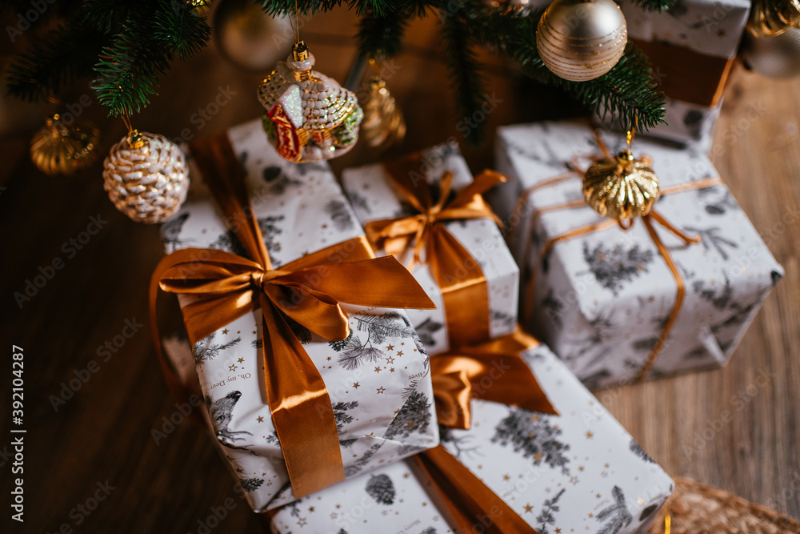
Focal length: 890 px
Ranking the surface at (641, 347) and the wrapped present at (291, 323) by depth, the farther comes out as the surface at (641, 347).
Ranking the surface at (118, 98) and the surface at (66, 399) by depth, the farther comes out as the surface at (66, 399).
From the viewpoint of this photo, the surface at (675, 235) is 797 mm away.
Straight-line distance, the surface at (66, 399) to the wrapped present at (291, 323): 274 mm.
